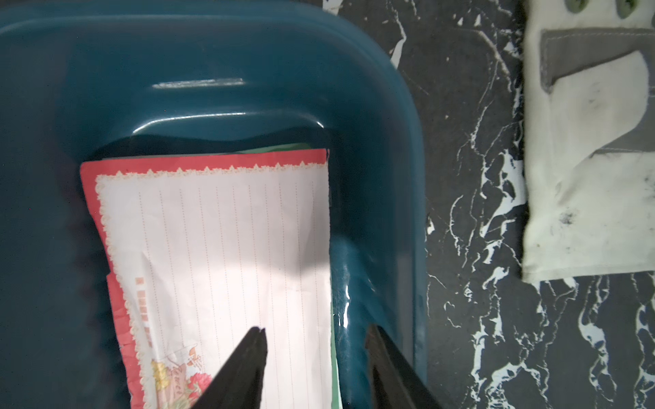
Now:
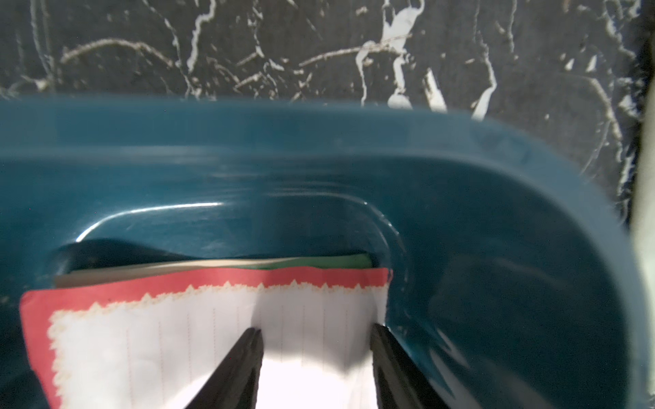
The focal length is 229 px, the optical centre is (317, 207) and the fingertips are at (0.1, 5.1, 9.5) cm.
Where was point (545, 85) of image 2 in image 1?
[443, 36]
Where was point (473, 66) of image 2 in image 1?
[388, 25]
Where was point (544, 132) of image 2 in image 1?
[446, 70]
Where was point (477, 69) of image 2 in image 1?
[391, 27]
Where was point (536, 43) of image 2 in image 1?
[433, 8]
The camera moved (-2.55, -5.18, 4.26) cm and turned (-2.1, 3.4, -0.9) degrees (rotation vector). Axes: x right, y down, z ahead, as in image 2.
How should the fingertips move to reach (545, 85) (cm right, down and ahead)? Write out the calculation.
Match in image 1: (443, 36)
Lens distortion: small
Without the rotation = (443, 36) rotated by (2.1, -3.4, 0.9) degrees = (432, 30)
Parallax in x = 432 − 545 = -113 px
Pixels from centre = 432 − 317 = 115 px
Depth = (focal length × move right − pixels from centre × move ahead) ÷ parallax = (229 × (-2.55) − 115 × 4.26) ÷ (-113) = (-583.95 − 489.9) ÷ (-113) = -1073.85 ÷ (-113) = 9.5 cm
Right of the camera ≈ 9.4 cm
Down from the camera ≈ -4.7 cm
Offset = (right, down, depth) − fingertips = (9.4, -4.7, 9.5) − (0.1, 5.1, 9.5) = (9.3, -9.8, 0.0) cm
Between the fingers? no
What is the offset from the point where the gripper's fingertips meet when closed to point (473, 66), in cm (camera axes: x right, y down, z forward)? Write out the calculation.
Match in image 1: (388, 25)
Lens distortion: small
Without the rotation = (388, 25) rotated by (2.1, -3.4, 0.9) degrees = (378, 15)
Parallax in x = 378 − 473 = -95 px
Pixels from centre = 378 − 317 = 61 px
Depth = (focal length × move right − pixels from centre × move ahead) ÷ parallax = (229 × (-2.55) − 61 × 4.26) ÷ (-95) = (-583.95 − 259.86) ÷ (-95) = -843.81 ÷ (-95) = 8.9 cm
Right of the camera ≈ 6.1 cm
Down from the camera ≈ -5.1 cm
Offset = (right, down, depth) − fingertips = (6.1, -5.1, 8.9) − (0.1, 5.1, 9.5) = (6.0, -10.2, -0.6) cm
Between the fingers? no
